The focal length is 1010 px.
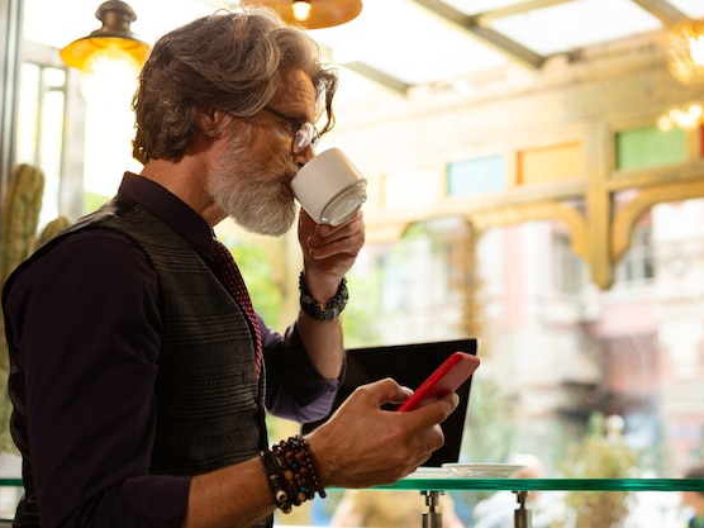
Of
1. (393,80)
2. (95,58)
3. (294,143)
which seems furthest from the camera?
(393,80)

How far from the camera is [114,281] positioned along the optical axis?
1.03 metres

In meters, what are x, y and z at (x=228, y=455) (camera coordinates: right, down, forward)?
(-0.14, 0.21, 1.12)

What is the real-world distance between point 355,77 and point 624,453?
2.64 meters

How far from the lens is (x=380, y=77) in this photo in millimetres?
6113

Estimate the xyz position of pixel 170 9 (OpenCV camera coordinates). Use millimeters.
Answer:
(-828, -1160, 4597)

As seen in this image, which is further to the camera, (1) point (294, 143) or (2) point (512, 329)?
(2) point (512, 329)

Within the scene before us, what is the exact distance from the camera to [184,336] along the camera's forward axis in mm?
1090

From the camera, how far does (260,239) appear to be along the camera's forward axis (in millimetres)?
6340

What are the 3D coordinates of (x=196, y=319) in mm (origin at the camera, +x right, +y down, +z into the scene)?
(-171, 62, 1116)

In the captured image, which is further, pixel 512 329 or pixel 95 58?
pixel 512 329

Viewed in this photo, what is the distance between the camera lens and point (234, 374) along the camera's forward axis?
1143 mm

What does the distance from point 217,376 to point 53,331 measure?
0.64ft

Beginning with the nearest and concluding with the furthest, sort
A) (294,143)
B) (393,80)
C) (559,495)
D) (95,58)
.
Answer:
(294,143) < (95,58) < (559,495) < (393,80)

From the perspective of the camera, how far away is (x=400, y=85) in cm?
624

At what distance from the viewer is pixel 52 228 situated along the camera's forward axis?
3008 millimetres

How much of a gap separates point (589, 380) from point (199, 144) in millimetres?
4697

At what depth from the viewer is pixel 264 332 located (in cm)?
159

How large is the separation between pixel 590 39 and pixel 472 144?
3.13 ft

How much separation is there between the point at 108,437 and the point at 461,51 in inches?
200

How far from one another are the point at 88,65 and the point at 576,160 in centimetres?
361

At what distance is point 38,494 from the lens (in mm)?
974

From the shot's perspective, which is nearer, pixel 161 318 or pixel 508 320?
pixel 161 318
